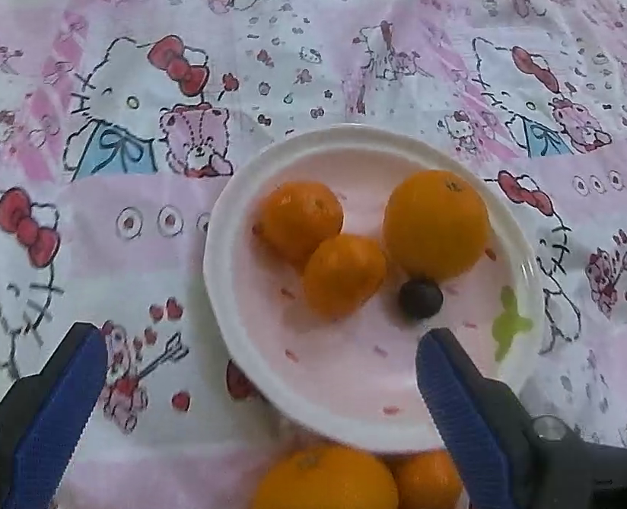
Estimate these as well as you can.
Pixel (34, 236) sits 216 millimeters from the camera.
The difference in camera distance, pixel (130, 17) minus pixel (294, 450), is 102 millimeters.
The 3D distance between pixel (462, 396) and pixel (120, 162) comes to 228 millimeters.
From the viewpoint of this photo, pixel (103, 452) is 185 millimeters away.
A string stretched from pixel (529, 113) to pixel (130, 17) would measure 340 millimeters.
